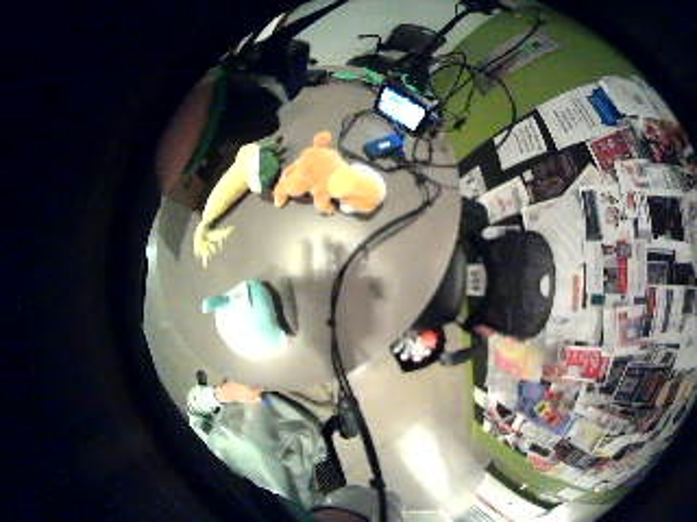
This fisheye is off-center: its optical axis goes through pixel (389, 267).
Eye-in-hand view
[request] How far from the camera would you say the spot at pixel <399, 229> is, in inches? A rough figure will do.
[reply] 13 in
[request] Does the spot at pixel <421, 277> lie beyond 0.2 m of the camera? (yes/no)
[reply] yes
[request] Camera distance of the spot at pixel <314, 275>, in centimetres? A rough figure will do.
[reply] 29 cm
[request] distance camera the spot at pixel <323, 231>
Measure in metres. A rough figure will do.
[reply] 0.30 m
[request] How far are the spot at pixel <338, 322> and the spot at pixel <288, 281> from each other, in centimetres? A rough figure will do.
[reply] 12 cm
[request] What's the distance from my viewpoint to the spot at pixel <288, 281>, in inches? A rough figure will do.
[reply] 11 in
